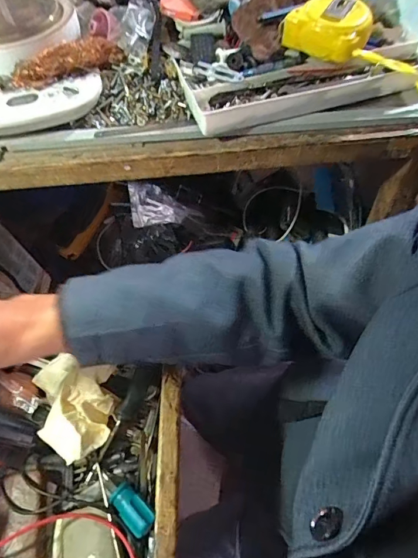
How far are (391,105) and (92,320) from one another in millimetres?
373

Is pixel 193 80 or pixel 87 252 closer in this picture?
pixel 193 80

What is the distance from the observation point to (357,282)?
0.30 meters

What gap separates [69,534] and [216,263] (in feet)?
1.03

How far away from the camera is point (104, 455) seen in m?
0.46

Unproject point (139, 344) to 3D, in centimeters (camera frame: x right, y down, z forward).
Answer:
(-5.8, 5.5, 33.8)

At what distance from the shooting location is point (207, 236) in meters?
0.76

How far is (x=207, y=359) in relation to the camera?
1.201ft

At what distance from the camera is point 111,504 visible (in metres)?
0.43

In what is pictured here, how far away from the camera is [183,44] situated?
0.45 meters

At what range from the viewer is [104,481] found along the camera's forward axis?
436 millimetres

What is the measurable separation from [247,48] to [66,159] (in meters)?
0.23

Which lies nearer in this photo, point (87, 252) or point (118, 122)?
point (118, 122)

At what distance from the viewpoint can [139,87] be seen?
0.44m

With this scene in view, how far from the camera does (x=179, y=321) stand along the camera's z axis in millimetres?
338

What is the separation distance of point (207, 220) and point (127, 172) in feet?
1.13

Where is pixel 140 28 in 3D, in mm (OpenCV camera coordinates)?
(-75, -276, 431)

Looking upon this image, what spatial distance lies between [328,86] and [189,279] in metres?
0.24

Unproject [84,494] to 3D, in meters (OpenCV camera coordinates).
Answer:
(-0.138, 0.238, 0.452)

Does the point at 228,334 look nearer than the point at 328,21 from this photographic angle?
Yes

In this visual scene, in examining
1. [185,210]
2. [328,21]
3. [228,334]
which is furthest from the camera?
[185,210]

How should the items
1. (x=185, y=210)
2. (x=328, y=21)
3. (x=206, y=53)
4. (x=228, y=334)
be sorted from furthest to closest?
(x=185, y=210) > (x=206, y=53) > (x=328, y=21) > (x=228, y=334)

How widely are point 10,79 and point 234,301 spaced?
34.0 cm
